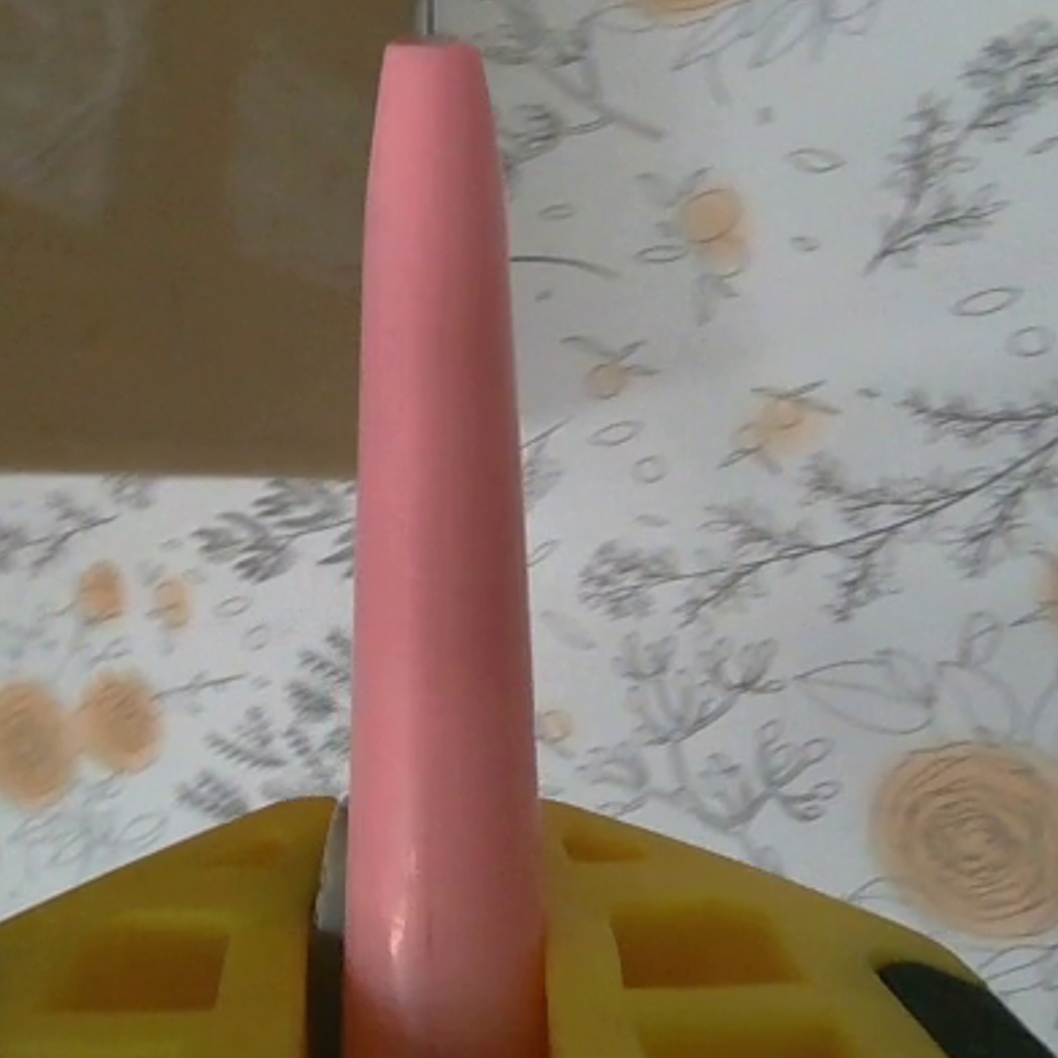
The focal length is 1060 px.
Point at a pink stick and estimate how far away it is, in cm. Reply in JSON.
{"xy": [443, 927], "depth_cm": 6.3}
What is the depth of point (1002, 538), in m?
0.21
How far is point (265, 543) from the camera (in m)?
0.29
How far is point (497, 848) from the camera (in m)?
0.07
